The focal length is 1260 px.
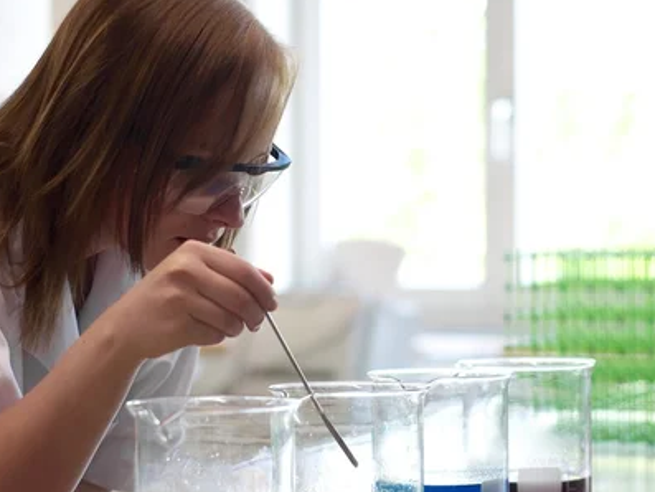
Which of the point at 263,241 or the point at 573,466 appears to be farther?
the point at 263,241

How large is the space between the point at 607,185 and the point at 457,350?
27.1 inches

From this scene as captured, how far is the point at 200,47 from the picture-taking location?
1.10 meters

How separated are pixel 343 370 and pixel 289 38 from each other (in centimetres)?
142

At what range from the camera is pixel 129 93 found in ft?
3.61

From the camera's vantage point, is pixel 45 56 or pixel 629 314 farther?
pixel 629 314

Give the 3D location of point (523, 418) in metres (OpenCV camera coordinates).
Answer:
(0.18, 0.15, 1.12)

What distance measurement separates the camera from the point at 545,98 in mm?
3950

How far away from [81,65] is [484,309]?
3055mm

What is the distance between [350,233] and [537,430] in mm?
3285

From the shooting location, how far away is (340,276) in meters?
3.99

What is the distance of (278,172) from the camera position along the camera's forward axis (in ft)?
3.54

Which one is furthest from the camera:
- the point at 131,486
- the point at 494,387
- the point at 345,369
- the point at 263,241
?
the point at 263,241

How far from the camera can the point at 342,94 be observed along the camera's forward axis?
442cm

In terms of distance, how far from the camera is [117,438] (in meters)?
1.25

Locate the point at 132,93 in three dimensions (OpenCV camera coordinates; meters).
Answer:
(-0.17, -0.13, 1.10)

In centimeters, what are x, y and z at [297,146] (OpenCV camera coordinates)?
(-10, -35, 445)

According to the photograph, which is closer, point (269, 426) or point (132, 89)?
point (269, 426)

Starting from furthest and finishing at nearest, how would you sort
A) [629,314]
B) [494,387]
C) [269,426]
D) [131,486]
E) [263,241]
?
1. [263,241]
2. [629,314]
3. [131,486]
4. [494,387]
5. [269,426]

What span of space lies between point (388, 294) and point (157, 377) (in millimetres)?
2690

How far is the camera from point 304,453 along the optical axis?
2.87 feet

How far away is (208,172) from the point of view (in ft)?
3.55

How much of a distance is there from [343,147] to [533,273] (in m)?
2.60
